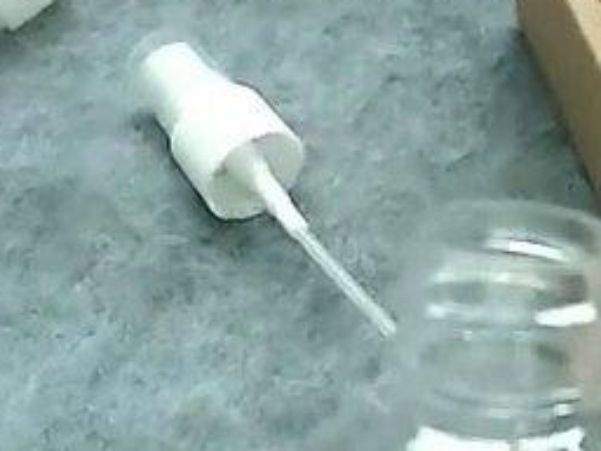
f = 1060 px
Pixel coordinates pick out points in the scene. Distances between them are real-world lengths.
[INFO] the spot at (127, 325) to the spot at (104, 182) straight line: 36 millimeters.
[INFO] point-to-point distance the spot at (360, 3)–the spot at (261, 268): 71 millimeters.
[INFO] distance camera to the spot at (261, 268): 224 millimeters.
